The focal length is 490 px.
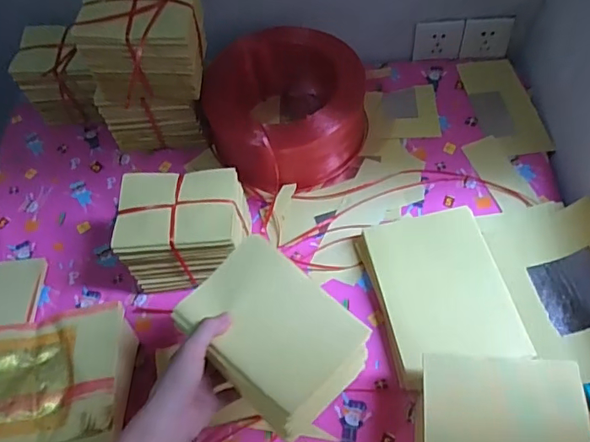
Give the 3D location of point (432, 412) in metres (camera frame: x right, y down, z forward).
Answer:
(0.145, 0.202, 0.520)

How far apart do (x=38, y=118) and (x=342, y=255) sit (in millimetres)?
619

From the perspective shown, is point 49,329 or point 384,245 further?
point 384,245

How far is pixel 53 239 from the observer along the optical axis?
2.614 feet

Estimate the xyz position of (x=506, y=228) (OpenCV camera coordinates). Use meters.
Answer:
(0.316, 0.011, 0.736)

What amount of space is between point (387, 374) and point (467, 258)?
0.189 metres

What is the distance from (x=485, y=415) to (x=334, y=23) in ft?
2.281

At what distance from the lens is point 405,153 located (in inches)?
32.65

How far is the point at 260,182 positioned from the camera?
2.769 feet

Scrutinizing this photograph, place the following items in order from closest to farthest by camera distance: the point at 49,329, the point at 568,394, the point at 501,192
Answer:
the point at 568,394
the point at 49,329
the point at 501,192

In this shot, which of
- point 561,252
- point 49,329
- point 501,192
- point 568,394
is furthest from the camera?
point 501,192

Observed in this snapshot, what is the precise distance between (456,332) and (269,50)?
20.90 inches

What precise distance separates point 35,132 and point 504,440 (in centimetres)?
87.6

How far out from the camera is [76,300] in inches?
29.04

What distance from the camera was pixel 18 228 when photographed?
0.807m

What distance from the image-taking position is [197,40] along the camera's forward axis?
727 mm

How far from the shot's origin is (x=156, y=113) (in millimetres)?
806

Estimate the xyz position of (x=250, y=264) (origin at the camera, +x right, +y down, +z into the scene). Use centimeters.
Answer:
(-4.6, 4.5, 51.1)

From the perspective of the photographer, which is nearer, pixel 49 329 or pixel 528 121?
pixel 49 329

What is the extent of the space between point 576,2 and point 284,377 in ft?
2.287

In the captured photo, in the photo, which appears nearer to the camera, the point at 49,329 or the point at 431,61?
the point at 49,329

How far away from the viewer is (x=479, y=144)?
32.40 inches

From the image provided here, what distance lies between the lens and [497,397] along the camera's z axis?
20.31 inches
